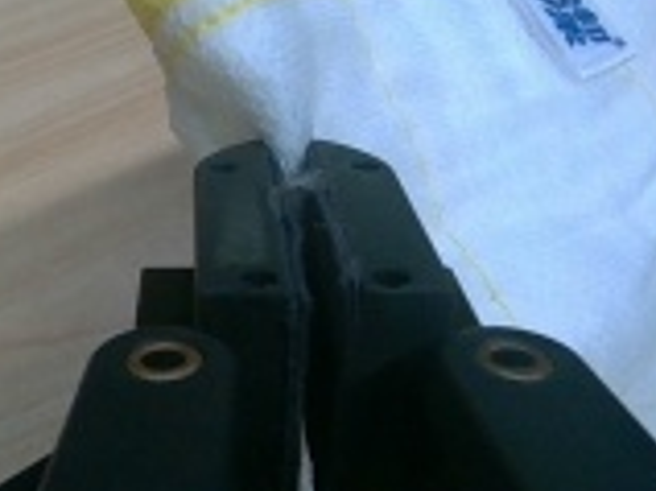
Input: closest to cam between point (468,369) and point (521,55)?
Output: Comparing point (468,369) and point (521,55), the smaller distance from the camera belongs to point (468,369).
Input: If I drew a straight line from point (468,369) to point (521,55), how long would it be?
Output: The straight-line distance between point (468,369) and point (521,55) is 7.0 centimetres.
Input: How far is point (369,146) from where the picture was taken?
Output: From the lens, point (369,146) is about 11.1 centimetres away.
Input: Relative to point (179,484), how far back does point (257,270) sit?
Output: With point (179,484) set to zero depth, point (257,270) sits at 2.2 centimetres.
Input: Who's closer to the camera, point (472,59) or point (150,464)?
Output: Measured from the camera, the closer of point (472,59) and point (150,464) is point (150,464).
